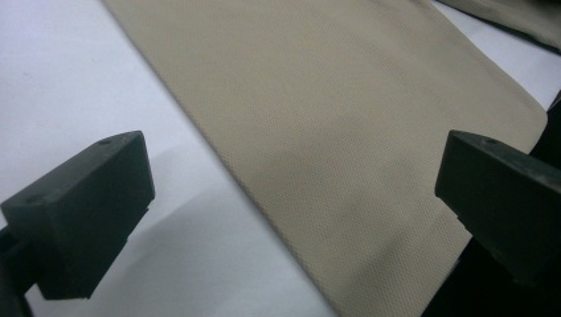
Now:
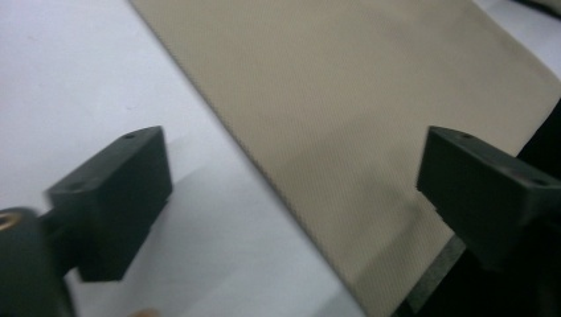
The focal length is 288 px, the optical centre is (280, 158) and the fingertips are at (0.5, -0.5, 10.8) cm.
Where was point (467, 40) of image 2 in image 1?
[452, 65]
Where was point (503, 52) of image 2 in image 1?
[486, 77]
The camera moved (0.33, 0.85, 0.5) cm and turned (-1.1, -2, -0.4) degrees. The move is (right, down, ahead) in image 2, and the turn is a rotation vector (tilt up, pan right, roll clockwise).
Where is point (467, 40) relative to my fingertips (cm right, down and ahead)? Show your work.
Same point in image 1: (452, 65)
Lens distortion: small
Corrected for the turn = (452, 65) rotated by (1.1, 2, 0.4) degrees = (468, 58)
Shift in y = 58 − 40 = 18 px
Pixels from centre = 58 − 158 = -100 px
Depth = (focal length × move down − pixels from centre × move ahead) ÷ shift = (288 × 0.85 − (-100) × 0.5) ÷ 18 = (244.8 − (-50)) ÷ 18 = 294.8 ÷ 18 = 16.4 cm
Right of the camera ≈ 10.8 cm
Down from the camera ≈ -6.8 cm
Offset = (right, down, depth) − fingertips = (10.8, -6.8, 16.4) − (0.5, -0.5, 10.8) = (10.3, -6.3, 5.6) cm
Would closing now pinch that exact spot? no
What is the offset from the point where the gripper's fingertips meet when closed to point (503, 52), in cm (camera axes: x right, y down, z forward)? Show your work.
Same point in image 1: (486, 77)
Lens distortion: small
Corrected for the turn = (486, 77) rotated by (1.1, 2, 0.4) degrees = (503, 70)
Shift in y = 70 − 52 = 18 px
Pixels from centre = 70 − 158 = -88 px
Depth = (focal length × move down − pixels from centre × move ahead) ÷ shift = (288 × 0.85 − (-88) × 0.5) ÷ 18 = (244.8 − (-44)) ÷ 18 = 288.8 ÷ 18 = 16.0 cm
Right of the camera ≈ 12.5 cm
Down from the camera ≈ -6.0 cm
Offset = (right, down, depth) − fingertips = (12.5, -6.0, 16.0) − (0.5, -0.5, 10.8) = (12.0, -5.5, 5.2) cm
Would closing now pinch that exact spot? no
